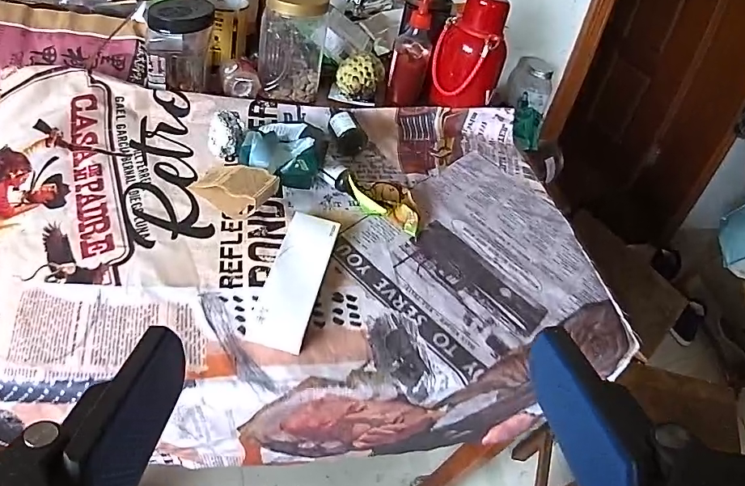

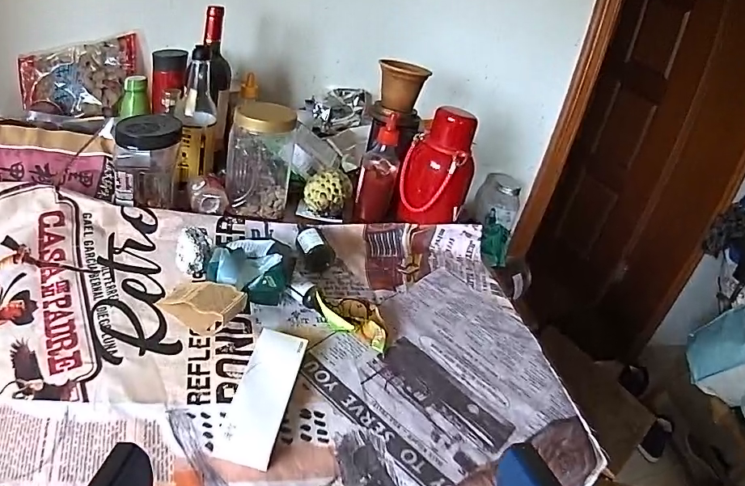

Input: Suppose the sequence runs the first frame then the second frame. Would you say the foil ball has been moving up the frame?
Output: no
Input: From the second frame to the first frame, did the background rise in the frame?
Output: yes
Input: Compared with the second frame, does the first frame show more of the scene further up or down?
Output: down
